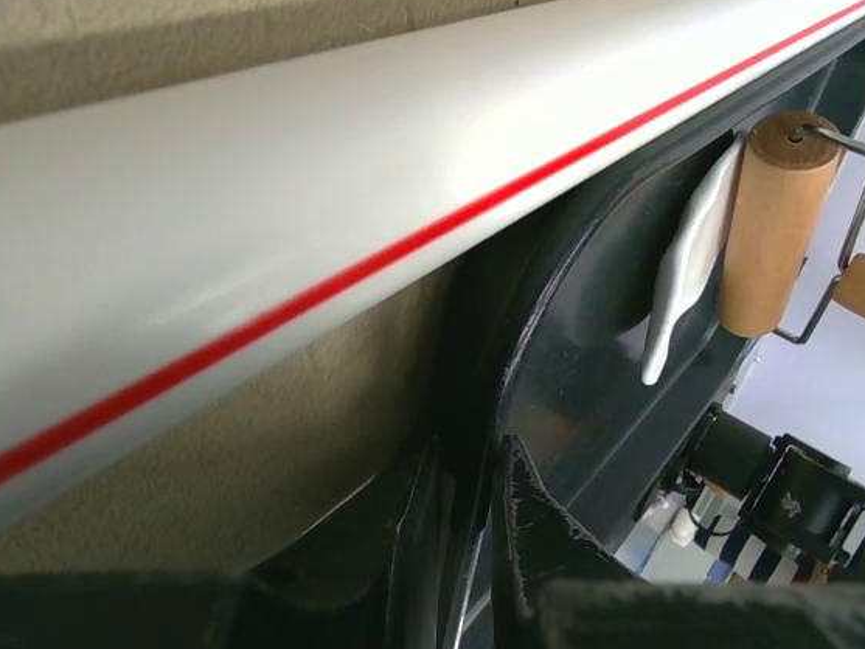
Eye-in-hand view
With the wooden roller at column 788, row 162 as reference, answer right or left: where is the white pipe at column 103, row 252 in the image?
Left.
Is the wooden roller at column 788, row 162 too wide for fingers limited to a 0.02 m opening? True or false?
True.
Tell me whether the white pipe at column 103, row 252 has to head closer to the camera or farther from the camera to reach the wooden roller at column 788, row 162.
Farther.
